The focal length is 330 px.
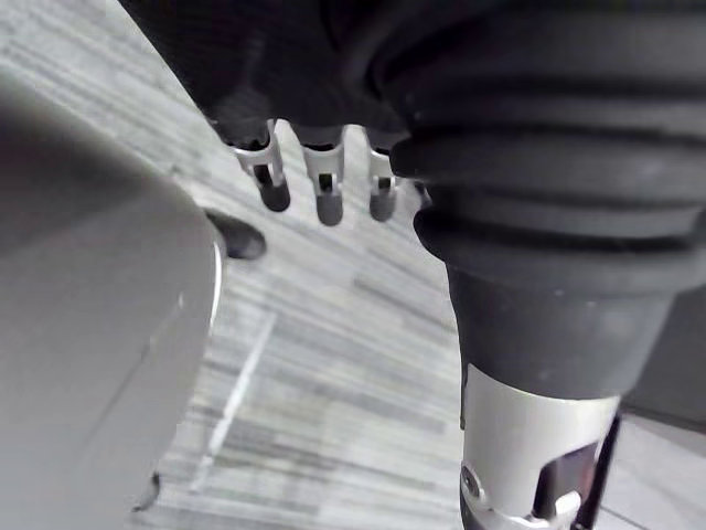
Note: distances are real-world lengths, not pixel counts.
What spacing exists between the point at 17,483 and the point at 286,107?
6.08 inches

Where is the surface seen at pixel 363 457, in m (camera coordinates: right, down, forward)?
(0.001, 0.371, 0.680)

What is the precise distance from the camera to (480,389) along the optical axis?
8.6 cm

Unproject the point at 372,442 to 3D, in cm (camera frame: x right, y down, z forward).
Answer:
(1.9, 34.4, 68.9)

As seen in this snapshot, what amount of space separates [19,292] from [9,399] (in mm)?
35

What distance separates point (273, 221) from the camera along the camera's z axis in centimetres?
61.0

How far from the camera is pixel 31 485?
118 millimetres

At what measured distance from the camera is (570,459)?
0.259 ft

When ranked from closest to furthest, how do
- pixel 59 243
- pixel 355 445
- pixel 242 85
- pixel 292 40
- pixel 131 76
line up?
1. pixel 292 40
2. pixel 242 85
3. pixel 59 243
4. pixel 131 76
5. pixel 355 445

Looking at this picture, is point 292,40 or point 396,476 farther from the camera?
point 396,476

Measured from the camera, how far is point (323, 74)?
0.07 m

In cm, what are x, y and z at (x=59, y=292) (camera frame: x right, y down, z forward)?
(-10.8, 0.6, 11.9)

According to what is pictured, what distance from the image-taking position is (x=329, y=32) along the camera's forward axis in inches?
2.35

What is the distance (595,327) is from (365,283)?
0.63m

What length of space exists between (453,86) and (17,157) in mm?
137

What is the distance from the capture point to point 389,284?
70.9 centimetres

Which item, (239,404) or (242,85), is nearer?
(242,85)

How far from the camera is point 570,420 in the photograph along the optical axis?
72 mm

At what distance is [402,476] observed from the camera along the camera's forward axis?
71.9cm

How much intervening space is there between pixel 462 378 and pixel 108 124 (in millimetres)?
635

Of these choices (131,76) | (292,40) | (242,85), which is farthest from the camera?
(131,76)

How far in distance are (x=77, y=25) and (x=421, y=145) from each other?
0.70 metres

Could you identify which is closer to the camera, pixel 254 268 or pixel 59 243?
pixel 59 243
